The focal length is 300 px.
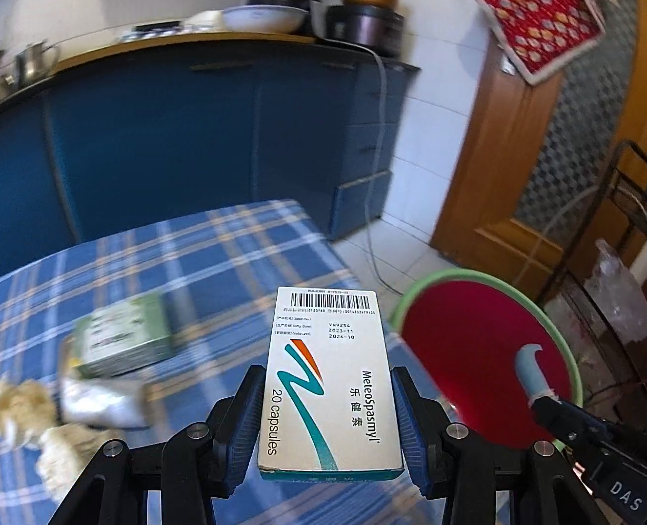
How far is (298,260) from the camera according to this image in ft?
1.019

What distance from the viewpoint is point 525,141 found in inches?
33.64

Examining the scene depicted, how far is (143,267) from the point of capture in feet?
0.922

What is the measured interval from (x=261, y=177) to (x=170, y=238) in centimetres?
50.8

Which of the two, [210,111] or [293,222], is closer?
[293,222]

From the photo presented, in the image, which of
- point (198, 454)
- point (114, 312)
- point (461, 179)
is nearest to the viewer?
point (198, 454)

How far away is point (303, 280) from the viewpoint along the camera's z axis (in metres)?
0.287

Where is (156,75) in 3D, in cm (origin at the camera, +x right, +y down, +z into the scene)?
(-31.1, -36.2, 42.2)

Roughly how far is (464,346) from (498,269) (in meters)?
0.913

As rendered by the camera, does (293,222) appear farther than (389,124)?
No

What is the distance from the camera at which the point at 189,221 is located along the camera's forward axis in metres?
0.353

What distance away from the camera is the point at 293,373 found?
0.354 feet

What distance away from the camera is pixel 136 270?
10.92 inches

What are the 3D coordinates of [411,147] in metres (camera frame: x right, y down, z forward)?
(0.384, -0.520, 1.235)

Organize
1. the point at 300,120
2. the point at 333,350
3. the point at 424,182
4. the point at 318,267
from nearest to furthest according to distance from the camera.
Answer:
the point at 333,350
the point at 318,267
the point at 300,120
the point at 424,182

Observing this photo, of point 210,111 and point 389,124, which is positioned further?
point 389,124

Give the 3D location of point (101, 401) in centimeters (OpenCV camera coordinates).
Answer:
(-14.5, 8.4, 14.0)

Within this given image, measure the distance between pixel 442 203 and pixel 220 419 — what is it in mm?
1347

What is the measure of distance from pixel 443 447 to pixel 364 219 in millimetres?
1348

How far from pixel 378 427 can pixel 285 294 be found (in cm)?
7.7

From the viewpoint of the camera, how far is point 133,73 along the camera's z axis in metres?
0.384

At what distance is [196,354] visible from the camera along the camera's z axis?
0.690 feet

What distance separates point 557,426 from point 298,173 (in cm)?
88.5
